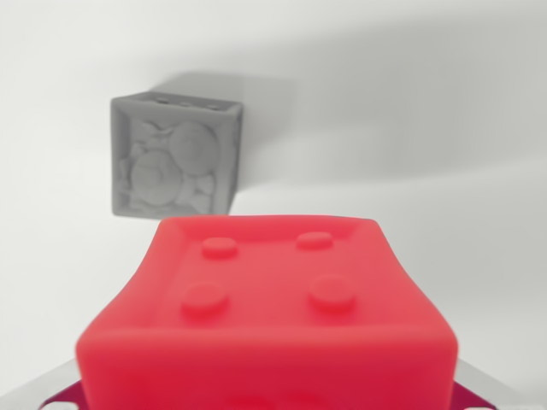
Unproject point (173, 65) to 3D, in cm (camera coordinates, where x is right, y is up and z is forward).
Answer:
(-5.7, 7.6, 23.3)

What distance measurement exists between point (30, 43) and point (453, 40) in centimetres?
22.3

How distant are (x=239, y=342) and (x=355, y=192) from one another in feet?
0.642

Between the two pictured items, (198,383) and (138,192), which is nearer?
(198,383)

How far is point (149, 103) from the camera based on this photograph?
191 mm

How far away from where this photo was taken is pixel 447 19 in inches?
8.87

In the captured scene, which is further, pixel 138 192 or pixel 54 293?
pixel 54 293

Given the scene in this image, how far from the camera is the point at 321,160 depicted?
24.7cm

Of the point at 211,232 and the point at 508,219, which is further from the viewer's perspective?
the point at 508,219

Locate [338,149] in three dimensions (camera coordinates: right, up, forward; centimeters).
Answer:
(3.3, 3.3, 24.5)

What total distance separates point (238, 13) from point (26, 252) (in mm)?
189

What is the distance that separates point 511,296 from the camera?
10.68 inches

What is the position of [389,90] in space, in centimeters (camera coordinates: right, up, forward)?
(5.9, 6.3, 23.6)

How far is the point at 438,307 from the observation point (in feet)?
0.900

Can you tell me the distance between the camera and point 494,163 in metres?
0.247

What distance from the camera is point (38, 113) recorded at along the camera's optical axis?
0.241m

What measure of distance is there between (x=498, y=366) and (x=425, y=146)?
157 mm

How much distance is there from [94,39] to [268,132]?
4.07 inches

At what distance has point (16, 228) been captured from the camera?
10.28 inches

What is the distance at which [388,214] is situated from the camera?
0.256m

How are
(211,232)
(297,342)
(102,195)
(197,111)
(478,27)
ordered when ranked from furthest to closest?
(102,195) > (478,27) > (197,111) > (211,232) > (297,342)

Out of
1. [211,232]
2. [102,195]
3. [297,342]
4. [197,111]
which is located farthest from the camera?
[102,195]

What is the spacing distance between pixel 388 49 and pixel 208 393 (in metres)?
0.209
